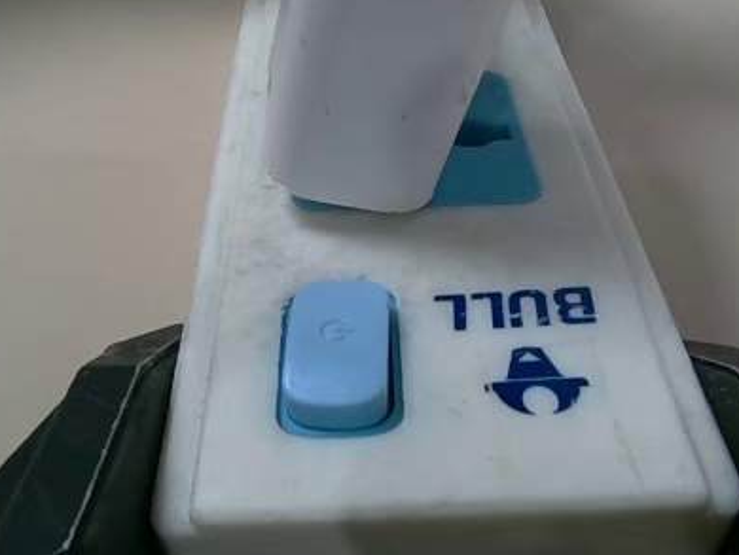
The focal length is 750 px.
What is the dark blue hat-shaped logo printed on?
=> The white power strip
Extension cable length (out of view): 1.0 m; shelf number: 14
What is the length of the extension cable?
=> 1.0 m
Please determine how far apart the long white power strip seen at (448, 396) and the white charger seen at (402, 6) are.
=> 39 mm
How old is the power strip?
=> Can't tell from the photo
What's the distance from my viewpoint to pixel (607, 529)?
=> 68 mm
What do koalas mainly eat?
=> Koalas mainly eat eucalyptus leaves.
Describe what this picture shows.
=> A white BULL power strip with a blue power button and a white plug in its blue socket area sits between two dark gripper fingers, against a plain beige background.
